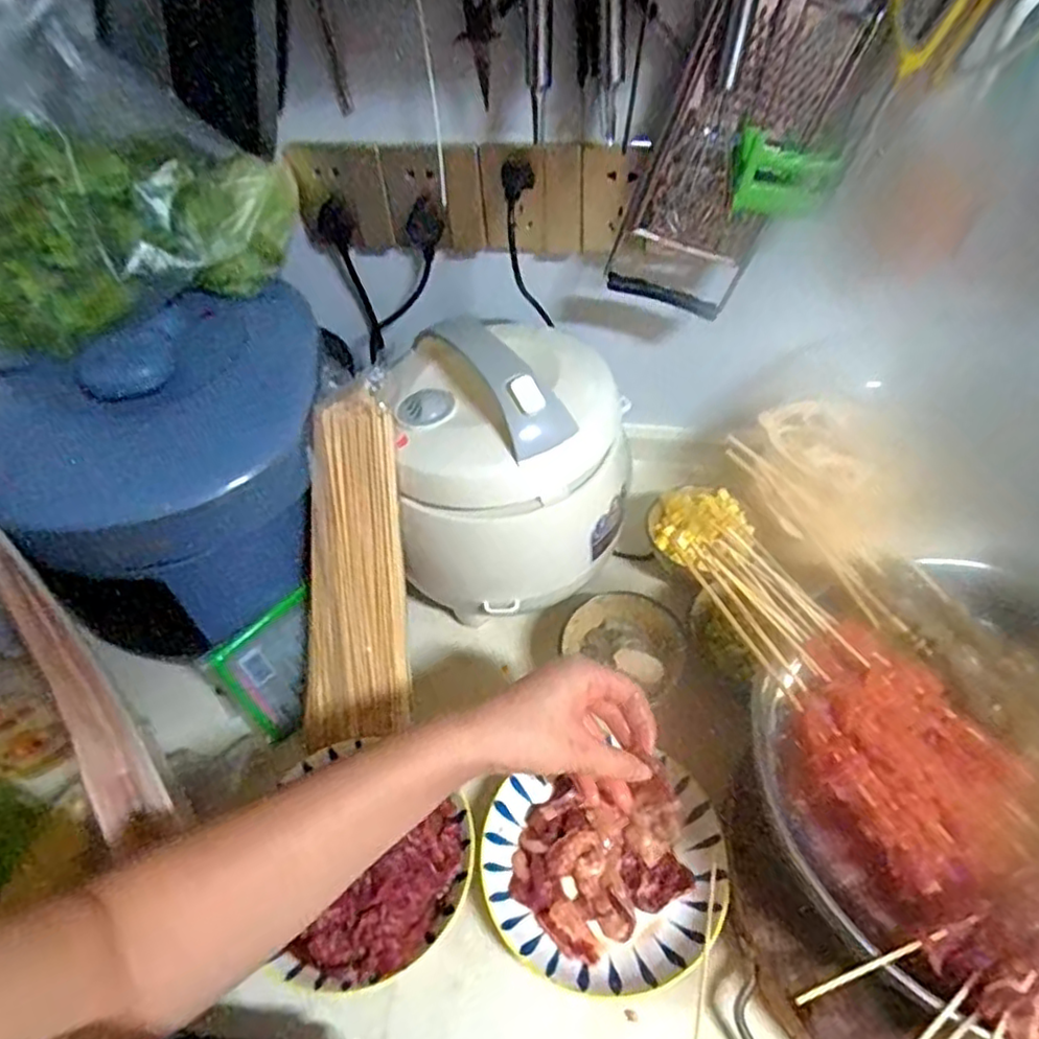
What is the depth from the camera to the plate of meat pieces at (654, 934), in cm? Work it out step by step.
Edges: (479, 875), (729, 877)
Real size across the view ~ 18.5 cm
Size in pixels = sqrt((729 - 479)**2 + (877 - 875)**2) = 250 px
Focal length ~ 690 px
Distance = focal length * real size / size in pixels = 690 * 18.5 / 250 = 51.1 cm
